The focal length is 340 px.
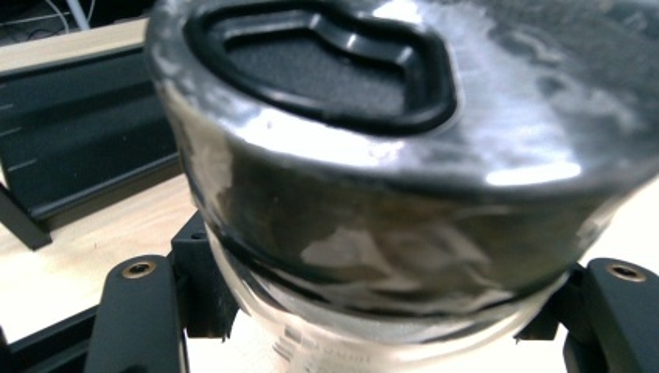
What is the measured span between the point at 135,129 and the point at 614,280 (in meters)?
0.29

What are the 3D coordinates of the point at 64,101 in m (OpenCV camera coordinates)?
(-0.221, -0.071, 0.279)

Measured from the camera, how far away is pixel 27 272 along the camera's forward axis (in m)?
0.17

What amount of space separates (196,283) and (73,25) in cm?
233.0

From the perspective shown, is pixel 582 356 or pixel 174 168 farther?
pixel 174 168

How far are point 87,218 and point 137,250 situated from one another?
0.151 ft

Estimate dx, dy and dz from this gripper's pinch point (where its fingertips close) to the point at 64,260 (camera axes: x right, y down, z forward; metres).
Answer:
(-0.154, 0.034, 0.068)

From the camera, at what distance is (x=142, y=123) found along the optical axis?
0.26 meters

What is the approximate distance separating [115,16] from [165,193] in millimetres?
2218

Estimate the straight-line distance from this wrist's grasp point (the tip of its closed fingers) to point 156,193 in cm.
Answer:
16.1

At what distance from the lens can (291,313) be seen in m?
0.07

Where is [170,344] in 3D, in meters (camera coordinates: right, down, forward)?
(-0.025, 0.025, 0.053)

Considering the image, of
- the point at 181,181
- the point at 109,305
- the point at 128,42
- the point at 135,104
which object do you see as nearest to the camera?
the point at 109,305

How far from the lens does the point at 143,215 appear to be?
0.670 ft

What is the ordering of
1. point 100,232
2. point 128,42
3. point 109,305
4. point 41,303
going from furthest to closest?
point 128,42
point 100,232
point 41,303
point 109,305

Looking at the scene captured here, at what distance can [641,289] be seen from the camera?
63 millimetres

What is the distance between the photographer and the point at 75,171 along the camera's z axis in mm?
222

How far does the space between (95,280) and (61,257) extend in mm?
29

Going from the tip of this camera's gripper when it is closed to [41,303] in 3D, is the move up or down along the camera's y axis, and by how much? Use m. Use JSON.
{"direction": "down", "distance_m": 0.051}

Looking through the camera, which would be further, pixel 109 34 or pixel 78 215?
pixel 109 34

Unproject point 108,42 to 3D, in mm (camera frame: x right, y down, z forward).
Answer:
(-255, -166, 386)

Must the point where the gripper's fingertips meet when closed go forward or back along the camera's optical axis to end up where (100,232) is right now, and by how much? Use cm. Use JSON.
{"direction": "forward", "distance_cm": 8.2}

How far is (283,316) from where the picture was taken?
0.07m

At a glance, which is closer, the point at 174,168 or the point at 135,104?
the point at 174,168

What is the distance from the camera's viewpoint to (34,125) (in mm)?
254

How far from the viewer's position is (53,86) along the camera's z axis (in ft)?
0.97

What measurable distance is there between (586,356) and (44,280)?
0.23 m
